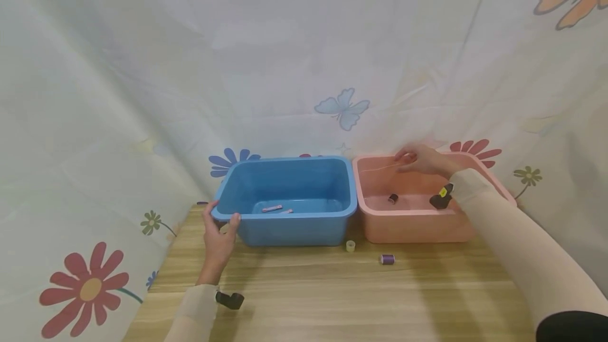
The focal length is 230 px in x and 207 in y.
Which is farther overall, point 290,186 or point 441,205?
point 290,186

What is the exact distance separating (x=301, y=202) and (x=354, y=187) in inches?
9.54

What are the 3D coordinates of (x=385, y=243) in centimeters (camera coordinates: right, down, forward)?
(19.9, 20.6, 60.8)

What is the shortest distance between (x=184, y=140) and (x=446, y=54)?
2.047ft

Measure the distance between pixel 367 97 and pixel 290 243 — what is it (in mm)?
443

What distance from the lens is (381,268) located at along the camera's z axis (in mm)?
562

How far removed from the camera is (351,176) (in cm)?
57.9

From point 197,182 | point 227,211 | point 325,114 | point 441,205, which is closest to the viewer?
point 441,205

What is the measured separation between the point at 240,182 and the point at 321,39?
0.442m

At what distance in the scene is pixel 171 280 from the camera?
60.2 centimetres

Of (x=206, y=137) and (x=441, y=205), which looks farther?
(x=206, y=137)

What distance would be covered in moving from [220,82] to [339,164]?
1.229ft

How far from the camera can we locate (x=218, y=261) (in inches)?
18.63

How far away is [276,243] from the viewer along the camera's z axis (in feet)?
2.036

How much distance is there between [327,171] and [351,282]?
0.326 m

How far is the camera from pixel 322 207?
28.86 inches

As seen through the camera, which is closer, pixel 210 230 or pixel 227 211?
pixel 210 230

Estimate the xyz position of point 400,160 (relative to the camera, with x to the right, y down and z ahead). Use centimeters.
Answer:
(25.1, -3.7, 64.0)

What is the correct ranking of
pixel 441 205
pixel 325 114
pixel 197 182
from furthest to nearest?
pixel 197 182
pixel 325 114
pixel 441 205

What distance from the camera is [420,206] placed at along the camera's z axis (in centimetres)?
69.4

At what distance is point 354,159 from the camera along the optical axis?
64.4 cm

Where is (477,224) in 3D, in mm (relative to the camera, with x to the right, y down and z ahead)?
(284, 97, 393)

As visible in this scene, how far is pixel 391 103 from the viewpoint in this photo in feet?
1.741
